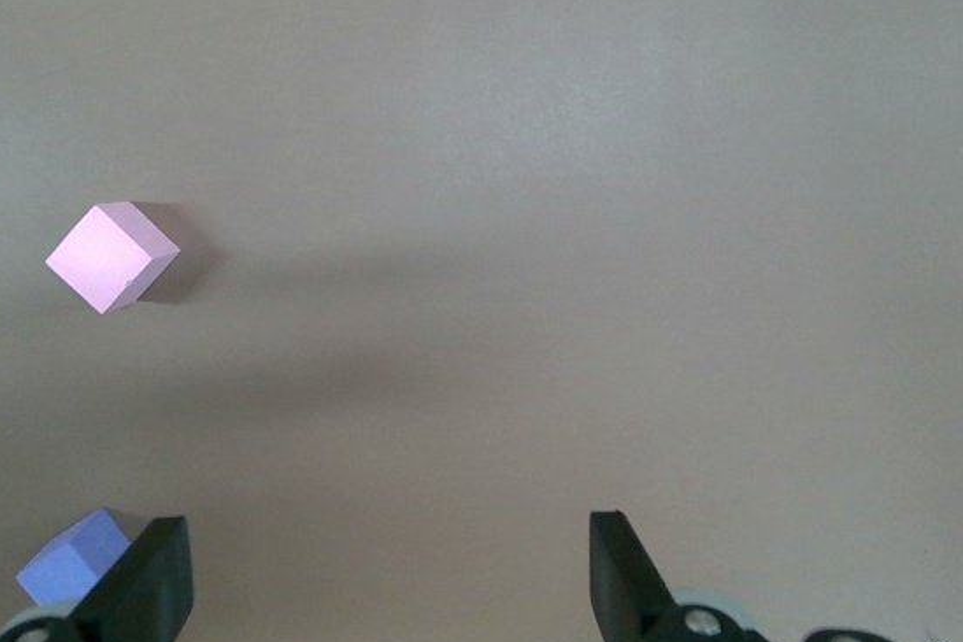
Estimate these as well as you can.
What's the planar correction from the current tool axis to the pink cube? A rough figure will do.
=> Left 237 mm, up 34 mm.
